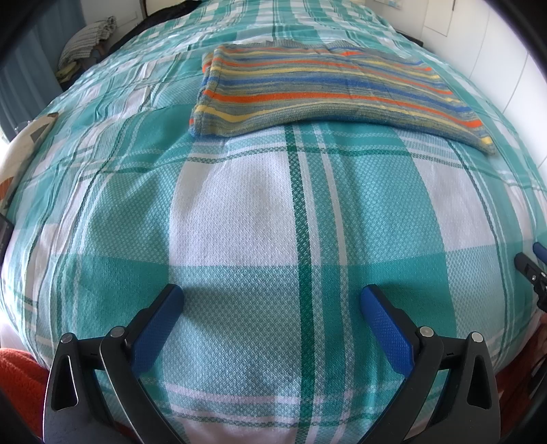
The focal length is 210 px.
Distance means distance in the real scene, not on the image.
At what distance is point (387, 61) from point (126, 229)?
41.7cm

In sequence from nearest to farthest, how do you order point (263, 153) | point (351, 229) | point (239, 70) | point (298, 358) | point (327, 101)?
point (298, 358), point (351, 229), point (263, 153), point (327, 101), point (239, 70)

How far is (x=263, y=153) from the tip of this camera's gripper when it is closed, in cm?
8.4

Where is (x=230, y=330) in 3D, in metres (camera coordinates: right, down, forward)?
(-0.020, 0.051, 0.092)

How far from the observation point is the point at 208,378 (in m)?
0.083

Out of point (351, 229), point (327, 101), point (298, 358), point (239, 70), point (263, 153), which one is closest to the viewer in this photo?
point (298, 358)

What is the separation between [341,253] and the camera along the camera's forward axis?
105 mm

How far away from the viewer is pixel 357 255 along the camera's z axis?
0.343 feet

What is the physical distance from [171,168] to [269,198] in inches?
3.09

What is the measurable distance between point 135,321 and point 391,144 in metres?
0.196

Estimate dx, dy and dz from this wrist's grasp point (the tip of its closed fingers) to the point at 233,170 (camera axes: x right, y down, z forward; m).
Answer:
(-0.024, -0.070, 0.002)

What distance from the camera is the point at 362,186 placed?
121 mm

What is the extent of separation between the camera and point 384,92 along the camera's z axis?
17.4cm

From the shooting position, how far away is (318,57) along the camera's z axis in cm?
20.5

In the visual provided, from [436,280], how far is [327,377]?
8.3 centimetres

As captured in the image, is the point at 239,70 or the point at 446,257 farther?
the point at 239,70

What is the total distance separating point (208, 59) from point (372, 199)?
27.9 cm

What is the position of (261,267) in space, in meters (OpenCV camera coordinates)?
(-0.005, 0.021, 0.104)

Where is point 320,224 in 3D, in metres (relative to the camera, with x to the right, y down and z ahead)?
(0.026, -0.001, 0.112)

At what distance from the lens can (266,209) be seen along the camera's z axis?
0.384 feet

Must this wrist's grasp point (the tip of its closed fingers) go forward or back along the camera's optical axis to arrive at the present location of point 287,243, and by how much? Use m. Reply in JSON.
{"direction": "back", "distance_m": 0.022}

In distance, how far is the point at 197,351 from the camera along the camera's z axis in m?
0.088

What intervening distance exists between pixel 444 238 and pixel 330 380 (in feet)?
0.359

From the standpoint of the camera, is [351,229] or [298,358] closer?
[298,358]

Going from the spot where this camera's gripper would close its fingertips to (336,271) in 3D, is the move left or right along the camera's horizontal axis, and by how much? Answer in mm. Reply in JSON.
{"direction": "right", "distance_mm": 34}

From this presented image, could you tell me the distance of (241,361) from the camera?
8.6cm

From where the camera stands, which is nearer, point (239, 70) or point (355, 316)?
point (355, 316)
